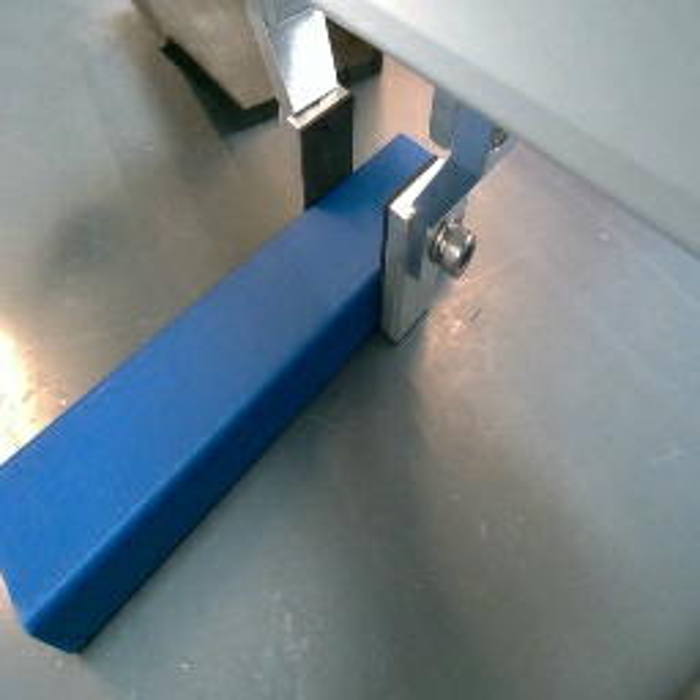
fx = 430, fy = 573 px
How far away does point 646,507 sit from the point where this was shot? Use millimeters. About 115mm.
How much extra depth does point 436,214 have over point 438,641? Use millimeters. About 21mm.
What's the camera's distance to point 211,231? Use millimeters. About 164mm.
